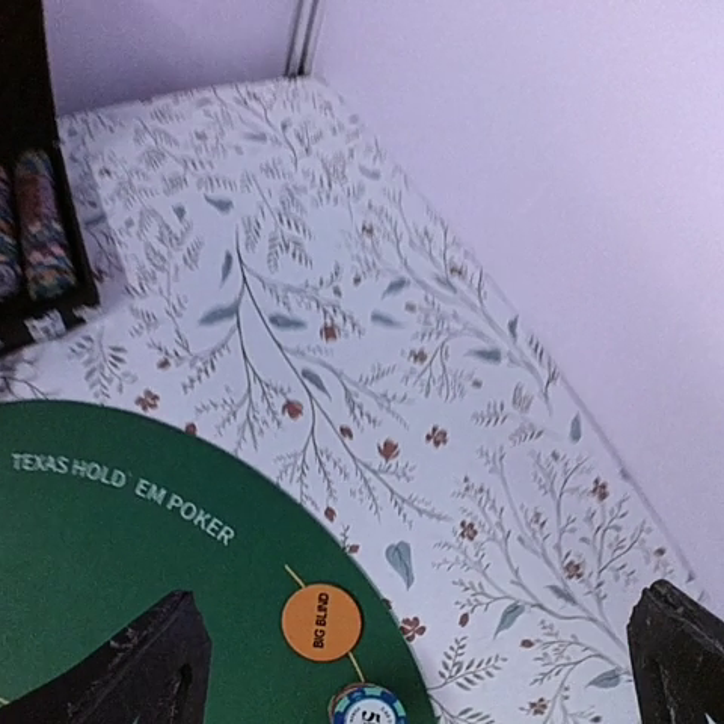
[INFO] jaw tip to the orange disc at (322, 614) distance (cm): 22.3
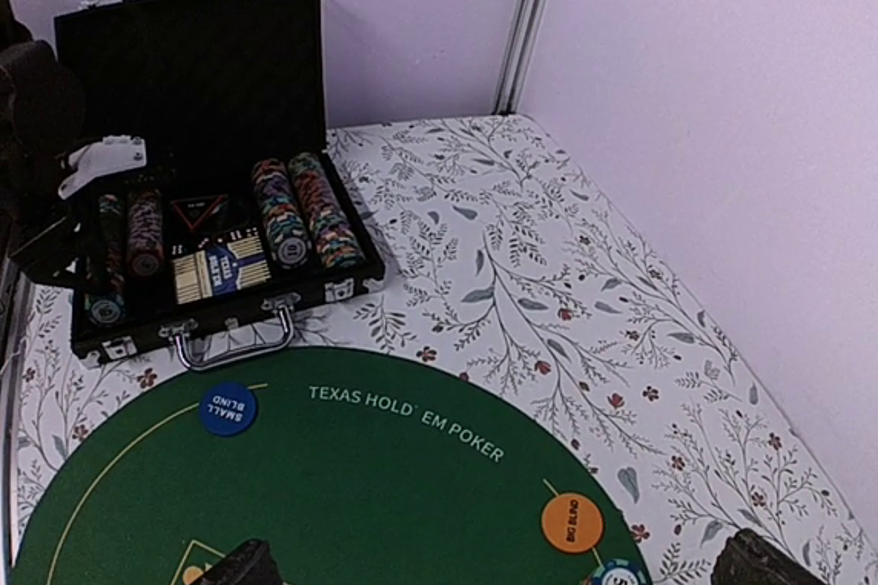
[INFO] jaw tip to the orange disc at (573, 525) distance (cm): 30.2
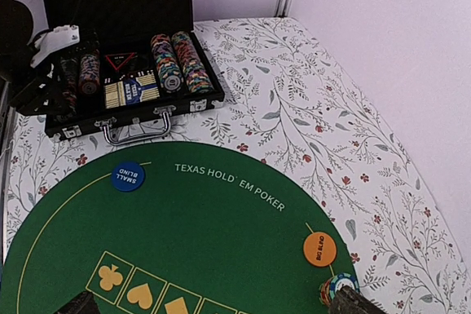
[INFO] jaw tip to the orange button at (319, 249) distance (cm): 29.1
